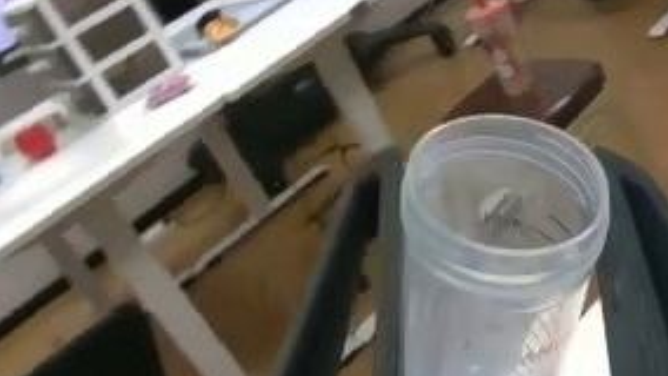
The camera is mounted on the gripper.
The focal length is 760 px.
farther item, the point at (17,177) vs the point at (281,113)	point at (281,113)
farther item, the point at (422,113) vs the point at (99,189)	point at (422,113)
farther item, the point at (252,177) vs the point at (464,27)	point at (464,27)
